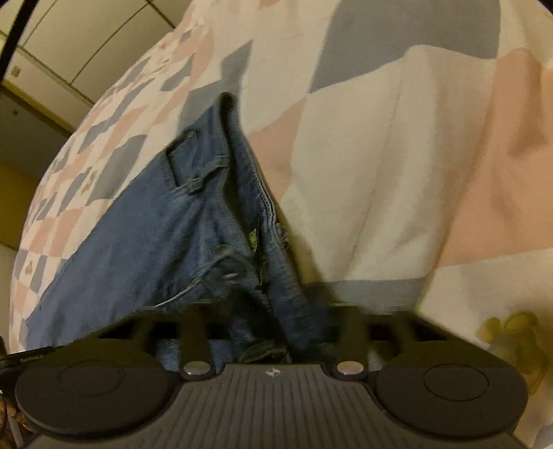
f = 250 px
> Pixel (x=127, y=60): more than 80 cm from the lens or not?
yes
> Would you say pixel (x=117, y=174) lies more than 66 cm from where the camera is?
no
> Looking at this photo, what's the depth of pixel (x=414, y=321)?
That's 7.7 cm.
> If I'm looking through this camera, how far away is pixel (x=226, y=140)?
That's 20.9 cm.
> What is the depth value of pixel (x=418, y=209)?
The camera is 11.6 cm from pixel (x=418, y=209).
